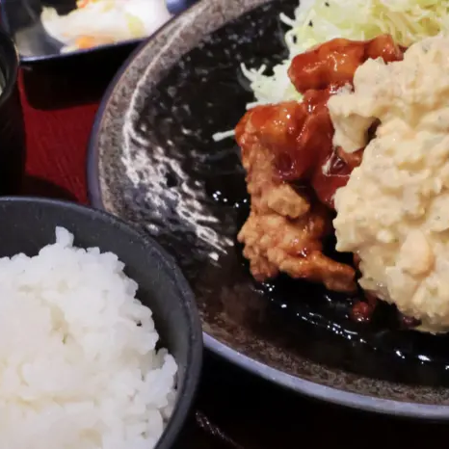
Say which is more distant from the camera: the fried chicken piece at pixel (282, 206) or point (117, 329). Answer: The fried chicken piece at pixel (282, 206)
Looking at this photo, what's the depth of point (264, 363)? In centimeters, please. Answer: 34.4 centimetres
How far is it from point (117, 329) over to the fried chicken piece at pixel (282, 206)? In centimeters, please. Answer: 10.4 centimetres
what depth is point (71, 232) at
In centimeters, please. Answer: 31.6 centimetres
